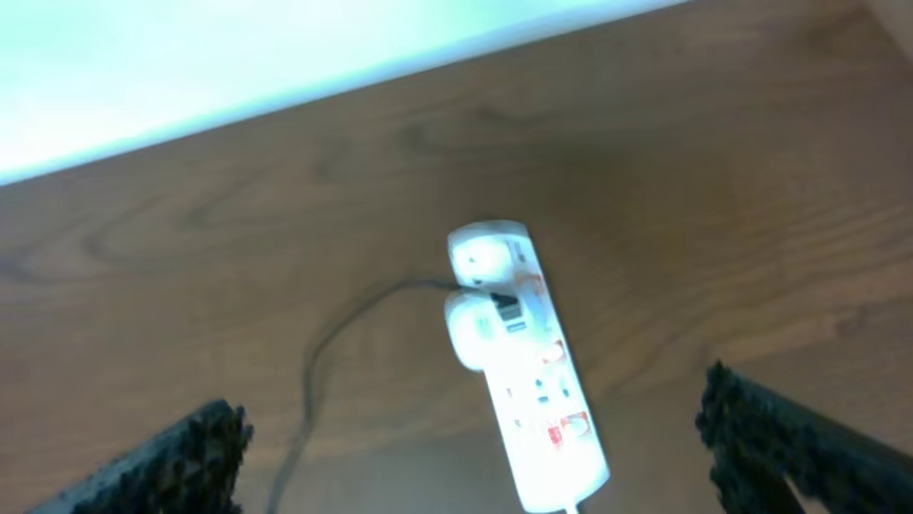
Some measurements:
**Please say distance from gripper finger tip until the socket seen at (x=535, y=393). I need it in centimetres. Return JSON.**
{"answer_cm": 26.8}

